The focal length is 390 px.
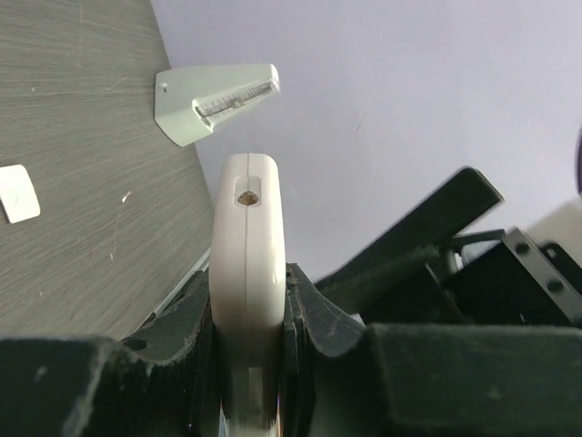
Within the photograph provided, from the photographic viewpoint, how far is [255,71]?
61.7 centimetres

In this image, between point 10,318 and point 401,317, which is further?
point 10,318

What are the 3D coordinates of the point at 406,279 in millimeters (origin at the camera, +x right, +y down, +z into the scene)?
(59, 32, 208)

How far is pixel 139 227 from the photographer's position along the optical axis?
0.517 m

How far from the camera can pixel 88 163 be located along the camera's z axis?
0.439m

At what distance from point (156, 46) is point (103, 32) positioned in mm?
165

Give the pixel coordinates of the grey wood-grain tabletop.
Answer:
[15,91]

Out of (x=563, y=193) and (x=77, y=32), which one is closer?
(x=77, y=32)

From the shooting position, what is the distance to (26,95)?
14.43 inches

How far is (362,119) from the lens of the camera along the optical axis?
0.754 meters

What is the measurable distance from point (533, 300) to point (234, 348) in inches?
6.11

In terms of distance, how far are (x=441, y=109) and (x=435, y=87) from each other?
0.135 feet

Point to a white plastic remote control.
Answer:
(246, 228)

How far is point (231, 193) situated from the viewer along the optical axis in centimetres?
9.9

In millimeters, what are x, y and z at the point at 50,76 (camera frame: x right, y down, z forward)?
(-261, -155, 405)

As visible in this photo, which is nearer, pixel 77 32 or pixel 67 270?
pixel 67 270

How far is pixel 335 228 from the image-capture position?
827mm

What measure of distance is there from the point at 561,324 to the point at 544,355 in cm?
16.9

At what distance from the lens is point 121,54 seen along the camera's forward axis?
0.555 meters
